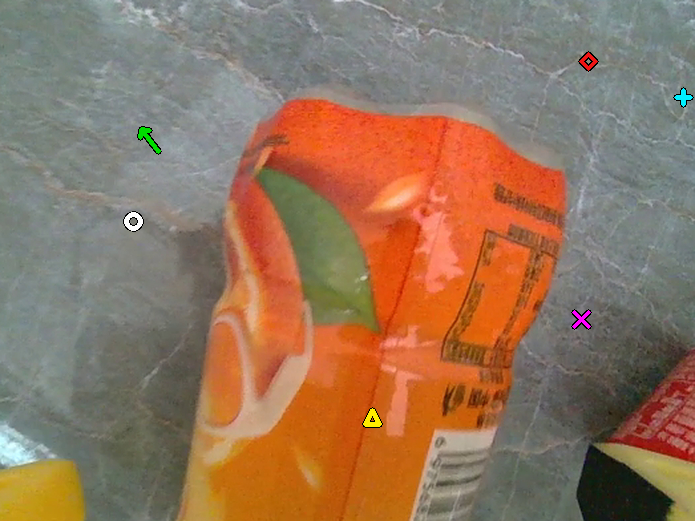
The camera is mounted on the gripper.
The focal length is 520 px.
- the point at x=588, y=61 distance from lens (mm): 152
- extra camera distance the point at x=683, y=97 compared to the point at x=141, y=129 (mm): 30
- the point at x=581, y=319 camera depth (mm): 153
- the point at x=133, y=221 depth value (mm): 128
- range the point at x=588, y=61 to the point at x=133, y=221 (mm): 132
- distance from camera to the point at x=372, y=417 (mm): 76
